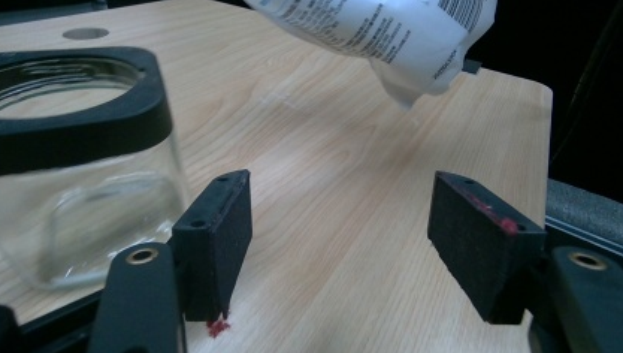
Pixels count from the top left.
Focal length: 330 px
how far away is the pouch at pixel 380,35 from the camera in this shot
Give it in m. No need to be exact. 0.18
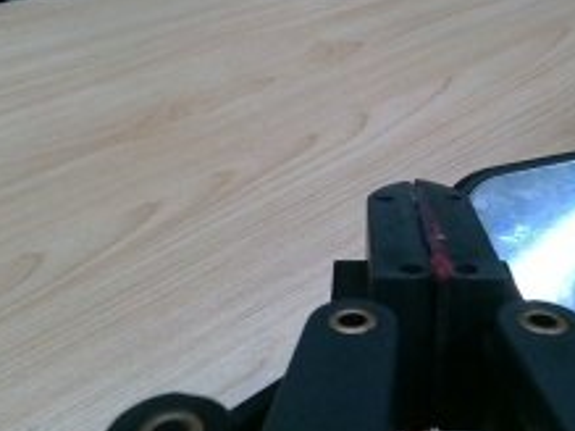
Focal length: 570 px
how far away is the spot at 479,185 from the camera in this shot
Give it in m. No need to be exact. 0.13
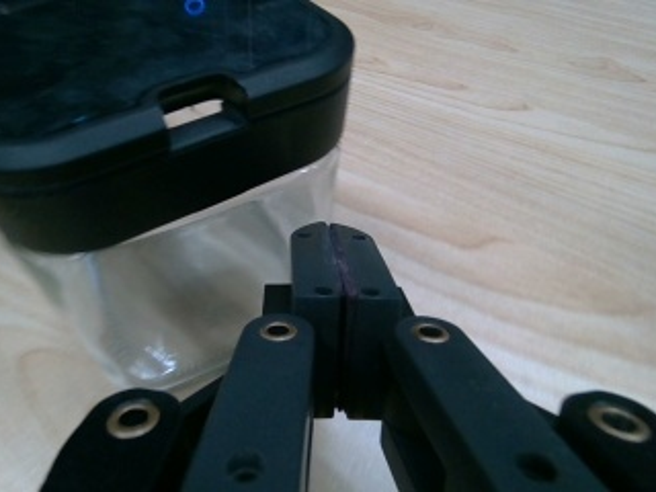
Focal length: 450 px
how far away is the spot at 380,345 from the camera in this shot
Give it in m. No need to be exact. 0.08
